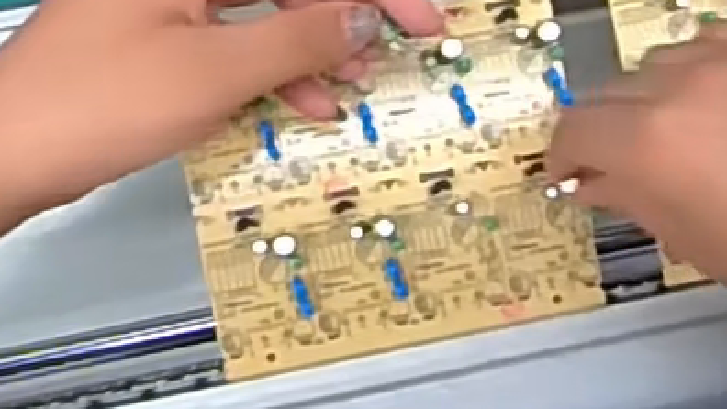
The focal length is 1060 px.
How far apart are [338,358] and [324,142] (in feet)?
0.254

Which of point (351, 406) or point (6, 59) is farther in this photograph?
point (351, 406)

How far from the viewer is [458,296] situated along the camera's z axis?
1.248 feet

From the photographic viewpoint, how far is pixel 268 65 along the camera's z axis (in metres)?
0.281

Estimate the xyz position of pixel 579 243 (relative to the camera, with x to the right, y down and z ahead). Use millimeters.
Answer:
(78, 14, 382)

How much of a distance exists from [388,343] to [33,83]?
0.166 metres

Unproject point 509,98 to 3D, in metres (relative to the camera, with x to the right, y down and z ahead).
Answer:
(0.053, -0.038, 0.380)

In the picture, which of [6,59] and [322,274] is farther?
[322,274]

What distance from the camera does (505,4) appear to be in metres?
0.379

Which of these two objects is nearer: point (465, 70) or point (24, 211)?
point (24, 211)

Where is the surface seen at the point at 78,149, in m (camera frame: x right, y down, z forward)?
(-0.073, -0.014, 0.273)

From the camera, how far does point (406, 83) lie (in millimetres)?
379

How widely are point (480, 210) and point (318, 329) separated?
0.072m

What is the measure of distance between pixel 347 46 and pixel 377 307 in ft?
0.394

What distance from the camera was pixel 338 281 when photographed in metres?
0.379

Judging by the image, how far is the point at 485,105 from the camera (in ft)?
1.246

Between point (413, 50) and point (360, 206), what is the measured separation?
0.059 metres

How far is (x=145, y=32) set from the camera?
26.8 cm

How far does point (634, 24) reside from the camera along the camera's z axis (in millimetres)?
380

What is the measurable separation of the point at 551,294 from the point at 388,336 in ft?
0.200

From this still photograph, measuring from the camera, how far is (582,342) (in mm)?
370
